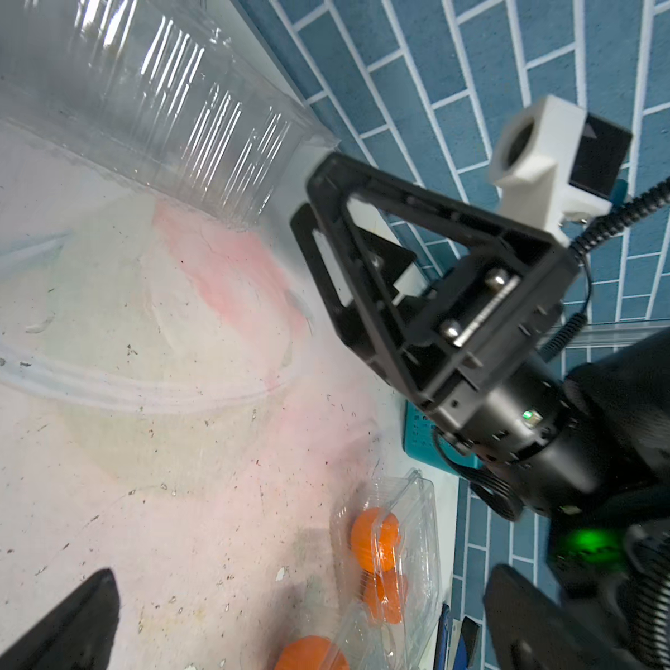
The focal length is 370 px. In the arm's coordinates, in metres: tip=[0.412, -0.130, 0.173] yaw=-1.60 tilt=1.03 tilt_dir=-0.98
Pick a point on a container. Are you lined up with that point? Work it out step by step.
Container: pixel (126, 80)
Going straight down, the gripper lands at: (47, 477)
Gap right in the image ~ 0.033 m
Gap up in the image ~ 0.214 m
Image right, in the arm's axes = (cos(yaw), sin(yaw)) = (cos(-1.60), sin(-1.60)) = (-0.029, -1.000)
Image up, in the arm's axes = (-sin(yaw), cos(yaw)) = (1.000, -0.029)
Move = gap right * image right + gap up * image up = 0.033 * (-0.029, -1.000) + 0.214 * (1.000, -0.029) = (0.213, -0.039) m
Goal = tip + move = (0.412, -0.130) + (0.213, -0.039) = (0.625, -0.169) m
Length of the move = sqrt(0.213**2 + (-0.039)**2) = 0.217 m
Lined up (within 0.02 m)? 0.217 >= 0.02, so no
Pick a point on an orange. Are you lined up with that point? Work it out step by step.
Orange: pixel (372, 554)
Going straight down, the gripper lands at: (47, 477)
Gap right in the image ~ 0.287 m
Gap up in the image ~ -0.124 m
Image right, in the arm's axes = (cos(yaw), sin(yaw)) = (cos(-1.60), sin(-1.60)) = (-0.029, -1.000)
Image up, in the arm's axes = (-sin(yaw), cos(yaw)) = (1.000, -0.029)
Move = gap right * image right + gap up * image up = 0.287 * (-0.029, -1.000) + (-0.124) * (1.000, -0.029) = (-0.132, -0.283) m
Goal = tip + move = (0.412, -0.130) + (-0.132, -0.283) = (0.280, -0.413) m
Length of the move = sqrt((-0.132)**2 + (-0.283)**2) = 0.312 m
Lined up (within 0.02 m)? 0.312 >= 0.02, so no
